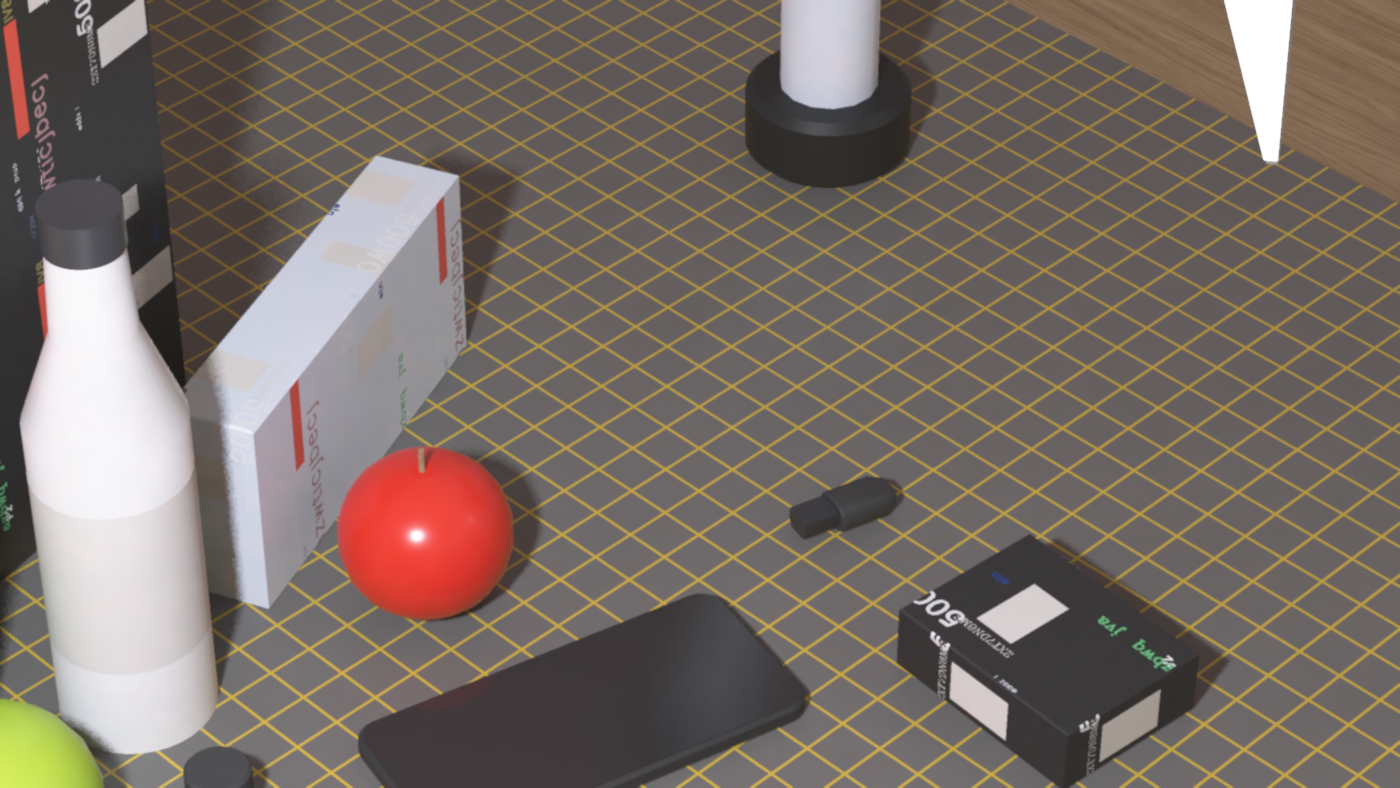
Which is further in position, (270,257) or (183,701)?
(270,257)

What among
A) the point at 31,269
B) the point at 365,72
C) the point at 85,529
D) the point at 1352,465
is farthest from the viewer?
the point at 365,72

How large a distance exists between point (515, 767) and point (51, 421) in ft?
0.710

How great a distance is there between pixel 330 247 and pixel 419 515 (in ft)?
0.454

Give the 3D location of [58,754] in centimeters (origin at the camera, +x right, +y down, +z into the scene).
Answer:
(-22.4, 12.6, 135.1)

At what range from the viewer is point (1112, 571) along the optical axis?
1529 millimetres

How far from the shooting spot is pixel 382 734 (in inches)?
56.83

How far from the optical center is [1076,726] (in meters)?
1.417

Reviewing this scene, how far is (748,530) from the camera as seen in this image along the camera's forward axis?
1548 millimetres

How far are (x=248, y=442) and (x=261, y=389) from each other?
26 mm

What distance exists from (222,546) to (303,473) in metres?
0.043

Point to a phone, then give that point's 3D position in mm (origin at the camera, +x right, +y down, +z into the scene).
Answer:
(595, 708), at (-39, 118, 1455)

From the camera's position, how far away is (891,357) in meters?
1.636

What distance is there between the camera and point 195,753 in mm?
1412

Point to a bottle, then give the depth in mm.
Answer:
[114,494], 1369 mm

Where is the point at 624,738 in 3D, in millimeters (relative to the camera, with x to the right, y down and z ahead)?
(-28, 128, 1442)

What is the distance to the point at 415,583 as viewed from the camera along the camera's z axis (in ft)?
4.820

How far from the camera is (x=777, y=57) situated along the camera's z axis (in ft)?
5.748

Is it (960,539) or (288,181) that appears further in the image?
(288,181)
